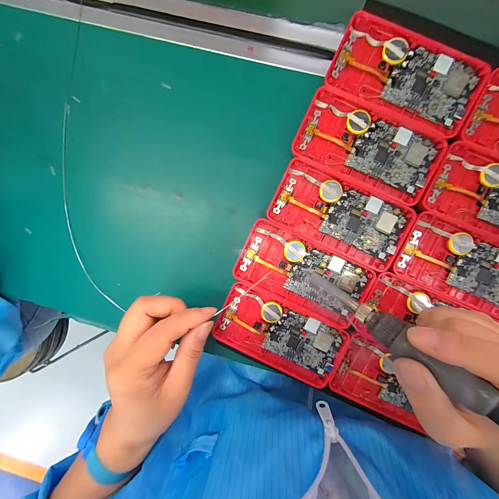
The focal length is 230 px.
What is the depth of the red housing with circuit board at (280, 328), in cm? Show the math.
Edges: (224, 303), (342, 359)
Actual size ≈ 12.5 cm
Size in pixels = √((342 − 224)² + (359 − 303)²) = 131 px
Depth = focal length × actual size ÷ size in pixels = 230 × 12.5 ÷ 131 = 21.9 cm
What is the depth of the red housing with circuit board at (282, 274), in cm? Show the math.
Edges: (244, 244), (365, 299)
Actual size ≈ 12.3 cm
Size in pixels = √((365 − 244)² + (299 − 244)²) = 133 px
Depth = focal length × actual size ÷ size in pixels = 230 × 12.3 ÷ 133 = 21.3 cm
